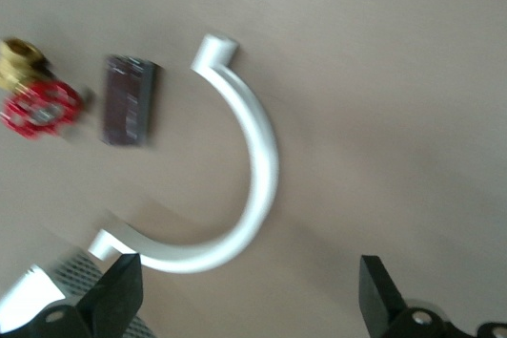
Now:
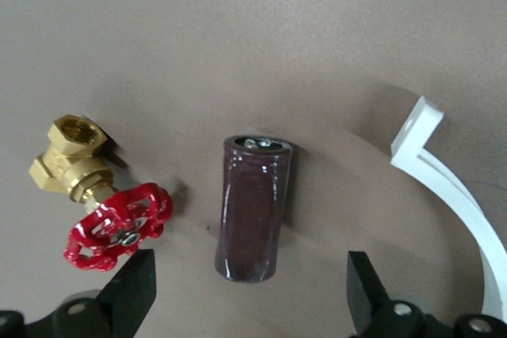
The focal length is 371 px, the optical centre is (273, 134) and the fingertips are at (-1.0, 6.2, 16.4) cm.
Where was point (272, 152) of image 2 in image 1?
[136, 63]
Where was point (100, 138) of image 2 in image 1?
[37, 56]
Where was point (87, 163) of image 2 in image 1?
[26, 70]
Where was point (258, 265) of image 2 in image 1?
[125, 136]
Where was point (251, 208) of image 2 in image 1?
[120, 98]
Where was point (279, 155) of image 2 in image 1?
[142, 67]
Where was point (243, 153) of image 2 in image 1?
[116, 62]
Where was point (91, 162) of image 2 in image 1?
[29, 70]
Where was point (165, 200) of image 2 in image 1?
[74, 96]
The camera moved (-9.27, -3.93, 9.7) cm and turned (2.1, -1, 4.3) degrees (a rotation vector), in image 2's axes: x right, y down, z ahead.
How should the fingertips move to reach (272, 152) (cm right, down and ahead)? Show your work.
In image 1: (136, 63)
Lens distortion: small
Corrected for the turn = (136, 63) rotated by (-2.1, 1, -4.3) degrees = (140, 87)
Parallax in x = 140 - 272 = -132 px
Pixels from centre = 140 - 273 = -133 px
Depth = (focal length × move right - pixels from centre × move ahead) / parallax = (371 × (-9.27) - (-133) × 9.7) / (-132) = (-3439.17 - (-1290.1)) / (-132) = -2149.07 / (-132) = 16.3 cm
Right of the camera = (x - centre x) × depth / focal length = (272 - 273) × 16.3 / 371 = 0.0 cm
Down from the camera = (y - centre y) × depth / focal length = (152 - 134) × 16.3 / 371 = 0.8 cm
From the fingertips = (right, down, depth) - fingertips = (0.0, 0.8, 16.3) - (-1.0, 6.2, 16.4) = (1.0, -5.4, -0.1) cm
Between the fingers? no
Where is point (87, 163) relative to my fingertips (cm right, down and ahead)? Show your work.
In image 1: (26, 70)
Lens distortion: small
Corrected for the turn = (26, 70) rotated by (-2.1, 1, -4.3) degrees = (33, 103)
Parallax in y = 103 - 163 = -60 px
Pixels from centre = 103 - 134 = -31 px
Depth = (focal length × move down - pixels from centre × move ahead) / parallax = (371 × (-3.93) - (-31) × 9.7) / (-60) = (-1458.03 - (-300.7)) / (-60) = -1157.33 / (-60) = 19.3 cm
Right of the camera = (x - centre x) × depth / focal length = (87 - 273) × 19.3 / 371 = -9.7 cm
Down from the camera = (y - centre y) × depth / focal length = (163 - 134) × 19.3 / 371 = 1.5 cm
From the fingertips = (right, down, depth) - fingertips = (-9.7, 1.5, 19.3) - (-1.0, 6.2, 16.4) = (-8.7, -4.7, 2.9) cm
Between the fingers? no
